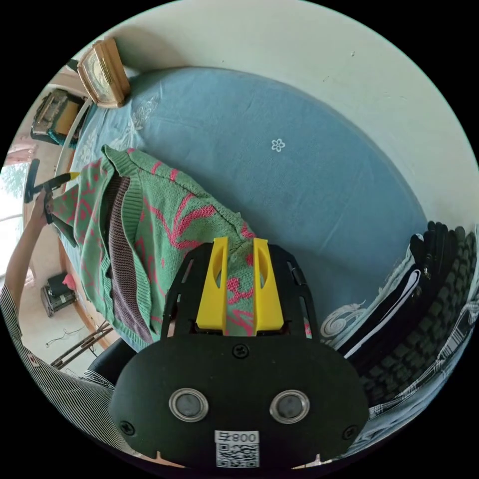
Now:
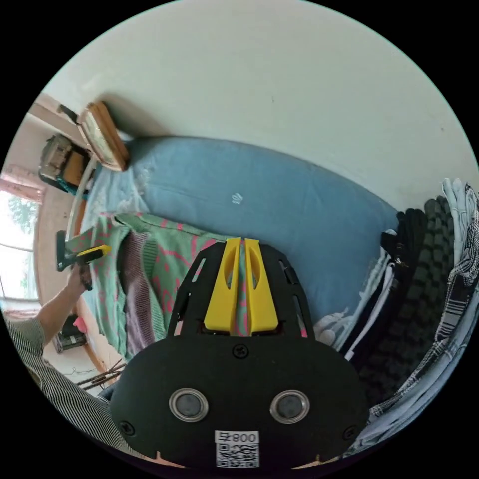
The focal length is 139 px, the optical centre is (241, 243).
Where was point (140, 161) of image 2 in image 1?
[143, 94]
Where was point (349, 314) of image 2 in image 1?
[364, 306]
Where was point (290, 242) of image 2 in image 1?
[334, 217]
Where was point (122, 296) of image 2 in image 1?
[107, 258]
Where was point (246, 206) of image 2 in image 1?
[288, 157]
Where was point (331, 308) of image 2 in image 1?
[352, 298]
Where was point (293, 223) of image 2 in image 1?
[341, 196]
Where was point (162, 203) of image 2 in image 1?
[166, 139]
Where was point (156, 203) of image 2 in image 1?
[157, 139]
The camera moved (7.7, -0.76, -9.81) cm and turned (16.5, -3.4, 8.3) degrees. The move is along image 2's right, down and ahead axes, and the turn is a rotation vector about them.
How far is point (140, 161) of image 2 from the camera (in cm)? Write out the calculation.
In image 1: (143, 94)
Lens distortion: too large to triangulate
Depth by eye ≈ 51.5 cm
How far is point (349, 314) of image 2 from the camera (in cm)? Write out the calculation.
In image 1: (364, 306)
Lens distortion: too large to triangulate
Depth by eye ≈ 29.3 cm
